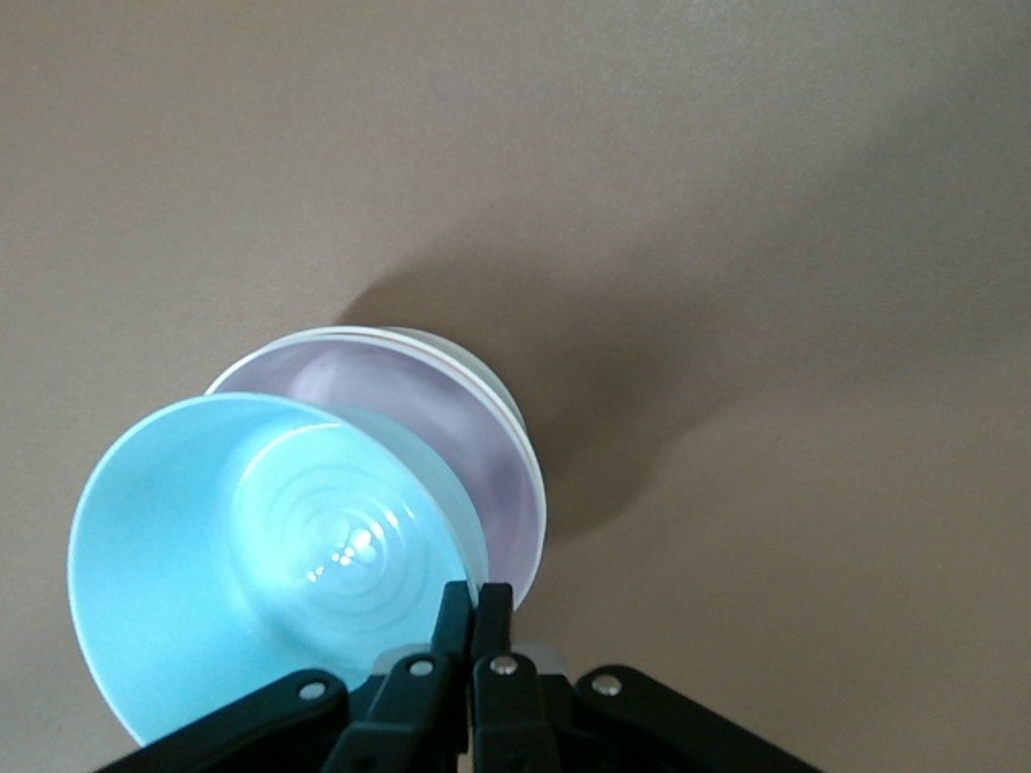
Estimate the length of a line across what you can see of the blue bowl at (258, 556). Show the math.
Real size ≈ 10.2 cm
Opposite edges: (69, 598), (465, 492)
Size in the image = √((465 − 69)² + (598 − 492)²) = 410 px
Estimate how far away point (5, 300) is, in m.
0.230
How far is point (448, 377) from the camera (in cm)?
20.9
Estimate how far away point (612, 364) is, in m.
0.218
